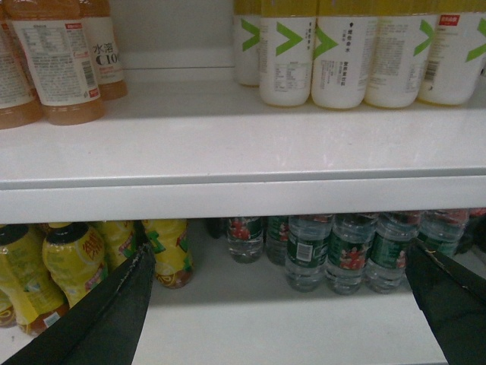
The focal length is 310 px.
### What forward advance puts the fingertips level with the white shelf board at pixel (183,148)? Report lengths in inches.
Roughly 7.5 in

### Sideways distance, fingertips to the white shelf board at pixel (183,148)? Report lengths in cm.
Left by 6.9 cm

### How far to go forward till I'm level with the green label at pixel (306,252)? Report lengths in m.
Roughly 0.266 m

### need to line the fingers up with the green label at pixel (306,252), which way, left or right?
Right

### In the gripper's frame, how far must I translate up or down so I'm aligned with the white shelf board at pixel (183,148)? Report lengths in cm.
Down by 4.2 cm

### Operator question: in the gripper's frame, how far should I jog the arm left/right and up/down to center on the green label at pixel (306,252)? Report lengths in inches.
Right by 3.1 in; down by 9.5 in

